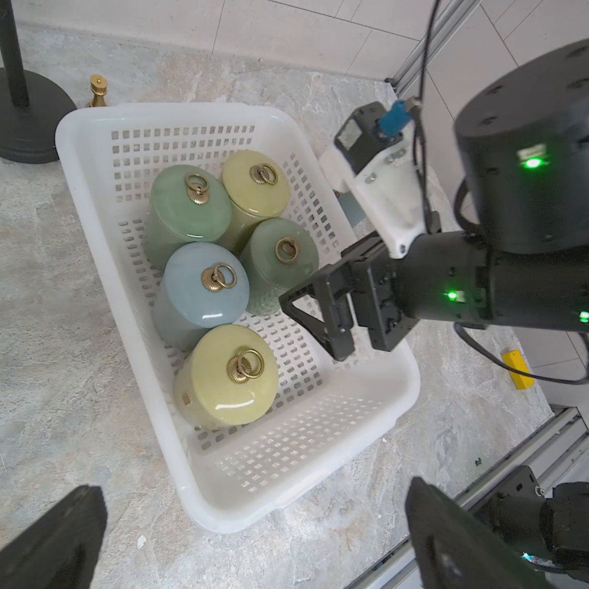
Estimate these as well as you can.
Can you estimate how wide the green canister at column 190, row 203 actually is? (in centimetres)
8.7
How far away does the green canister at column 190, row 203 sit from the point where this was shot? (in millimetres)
314
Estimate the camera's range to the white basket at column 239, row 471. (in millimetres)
292
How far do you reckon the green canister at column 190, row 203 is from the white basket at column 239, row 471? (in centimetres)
23.4
